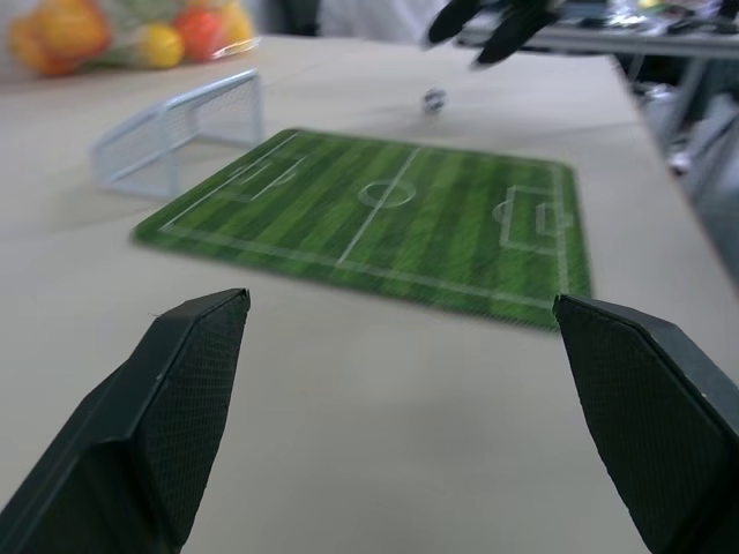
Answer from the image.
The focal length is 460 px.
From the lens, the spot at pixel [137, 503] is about 6 centimetres away.
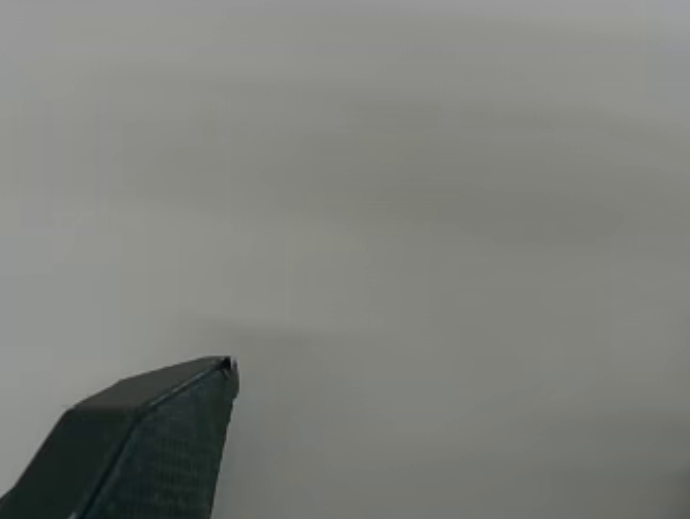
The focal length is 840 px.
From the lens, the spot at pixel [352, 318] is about 12 centimetres away.
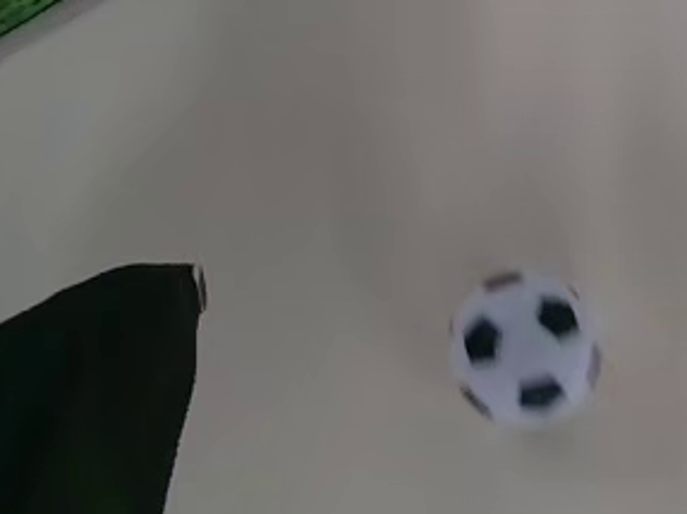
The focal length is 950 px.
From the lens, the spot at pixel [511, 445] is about 15 centimetres away.
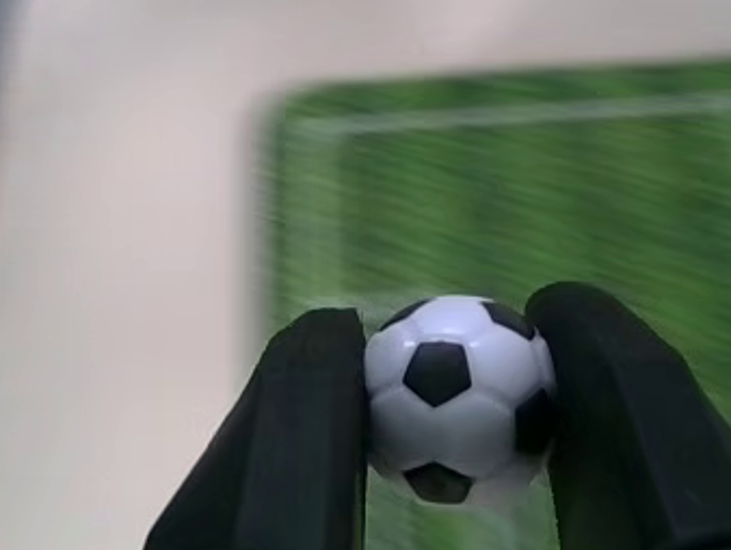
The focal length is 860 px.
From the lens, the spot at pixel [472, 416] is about 8 centimetres away.
